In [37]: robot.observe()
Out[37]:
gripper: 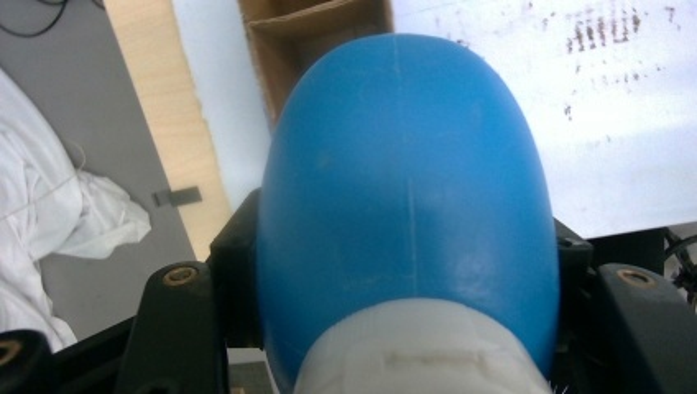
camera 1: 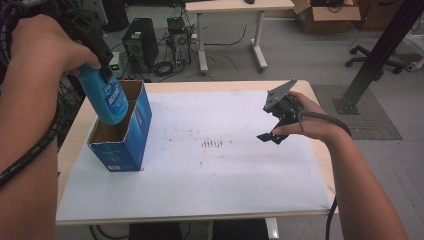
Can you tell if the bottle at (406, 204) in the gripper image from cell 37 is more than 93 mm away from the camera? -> No.
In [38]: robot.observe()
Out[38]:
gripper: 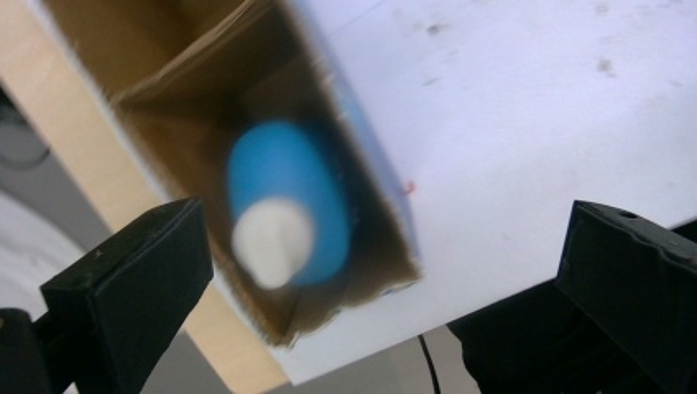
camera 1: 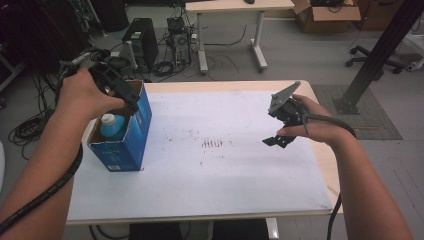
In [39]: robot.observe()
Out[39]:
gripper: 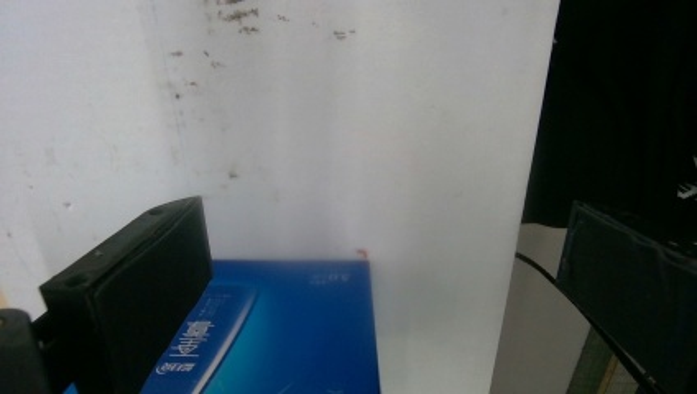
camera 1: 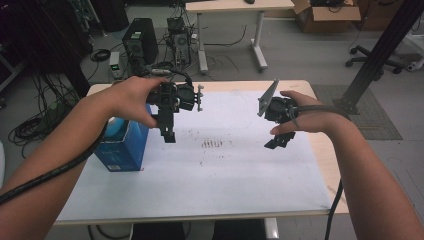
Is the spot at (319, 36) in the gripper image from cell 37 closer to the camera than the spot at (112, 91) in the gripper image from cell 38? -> No.
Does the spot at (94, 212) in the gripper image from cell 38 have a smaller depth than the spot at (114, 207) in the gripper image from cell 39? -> No.
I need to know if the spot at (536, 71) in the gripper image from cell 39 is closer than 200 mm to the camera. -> No.
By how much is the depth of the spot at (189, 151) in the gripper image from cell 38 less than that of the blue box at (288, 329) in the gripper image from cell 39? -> 48 mm.
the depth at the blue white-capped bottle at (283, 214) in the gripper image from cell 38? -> 142 mm.
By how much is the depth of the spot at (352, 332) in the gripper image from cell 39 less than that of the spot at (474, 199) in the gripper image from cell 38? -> 77 mm.
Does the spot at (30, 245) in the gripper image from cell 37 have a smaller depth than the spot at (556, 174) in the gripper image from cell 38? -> No.
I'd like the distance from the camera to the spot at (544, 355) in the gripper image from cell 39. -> 1261 mm.
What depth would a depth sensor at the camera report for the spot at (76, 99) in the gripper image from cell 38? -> 354 mm.
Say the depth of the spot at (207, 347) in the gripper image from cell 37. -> 53 mm.
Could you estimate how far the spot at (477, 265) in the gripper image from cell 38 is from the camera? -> 347 mm.
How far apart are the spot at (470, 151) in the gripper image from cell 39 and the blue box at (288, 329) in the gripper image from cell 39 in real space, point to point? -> 203 mm.
